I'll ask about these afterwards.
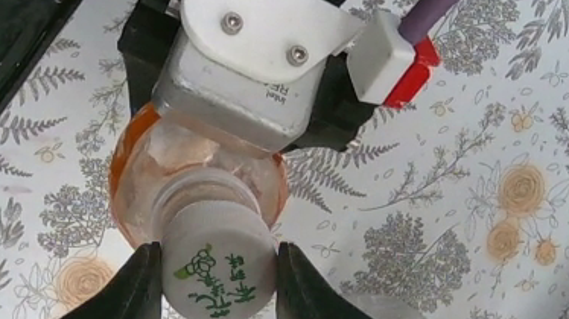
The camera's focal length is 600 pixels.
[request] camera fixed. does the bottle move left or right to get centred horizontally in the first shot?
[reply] right
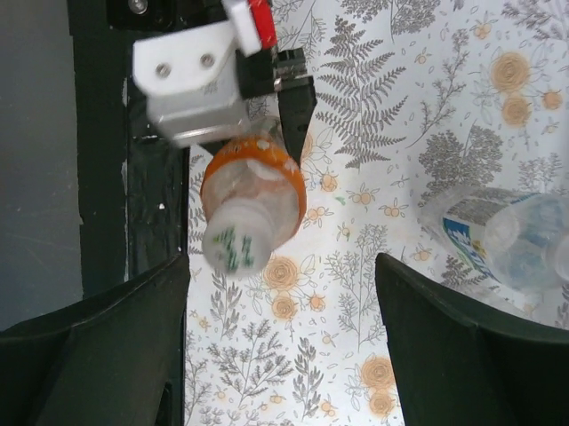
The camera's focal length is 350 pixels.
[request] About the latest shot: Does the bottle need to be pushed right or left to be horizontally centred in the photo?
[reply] left
